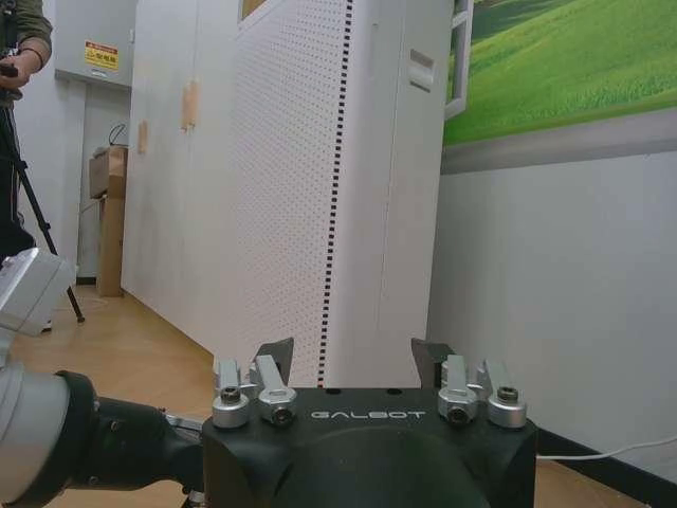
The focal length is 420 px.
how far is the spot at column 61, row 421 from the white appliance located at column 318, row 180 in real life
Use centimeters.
about 67 cm

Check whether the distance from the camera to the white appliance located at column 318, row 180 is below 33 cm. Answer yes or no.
no

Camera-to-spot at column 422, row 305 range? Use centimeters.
about 94 cm

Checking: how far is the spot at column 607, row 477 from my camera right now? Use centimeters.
about 85 cm

